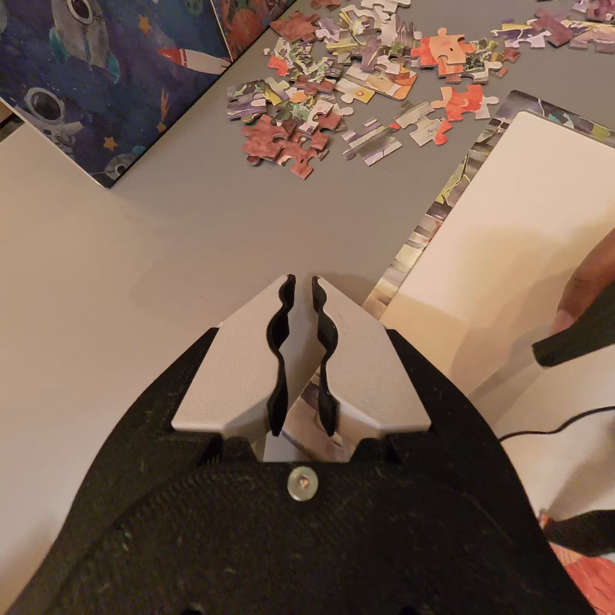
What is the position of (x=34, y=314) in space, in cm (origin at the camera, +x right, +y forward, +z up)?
(-17.7, 16.7, -0.5)

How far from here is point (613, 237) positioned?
0.100 meters

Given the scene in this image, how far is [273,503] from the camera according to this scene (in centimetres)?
4.7

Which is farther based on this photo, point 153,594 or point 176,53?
point 176,53

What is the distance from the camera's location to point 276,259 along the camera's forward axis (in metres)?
0.172

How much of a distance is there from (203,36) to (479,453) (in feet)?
0.964

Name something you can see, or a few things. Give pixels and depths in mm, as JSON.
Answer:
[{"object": "counter", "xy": [100, 266], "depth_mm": 175}]

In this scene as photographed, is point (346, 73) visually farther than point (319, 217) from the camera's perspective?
Yes

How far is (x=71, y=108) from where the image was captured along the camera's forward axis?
0.154 m

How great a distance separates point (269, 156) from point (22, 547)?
26.7 centimetres

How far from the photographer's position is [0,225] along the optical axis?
0.609ft

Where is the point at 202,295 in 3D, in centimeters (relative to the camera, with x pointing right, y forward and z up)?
(-6.8, 16.7, 0.8)

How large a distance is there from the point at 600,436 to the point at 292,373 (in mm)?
167

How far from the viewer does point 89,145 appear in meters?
0.169

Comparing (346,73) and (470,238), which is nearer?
(470,238)

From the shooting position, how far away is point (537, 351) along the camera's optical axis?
9.3 centimetres

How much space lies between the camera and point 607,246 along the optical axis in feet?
0.325

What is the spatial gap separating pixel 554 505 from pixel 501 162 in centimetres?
21.1
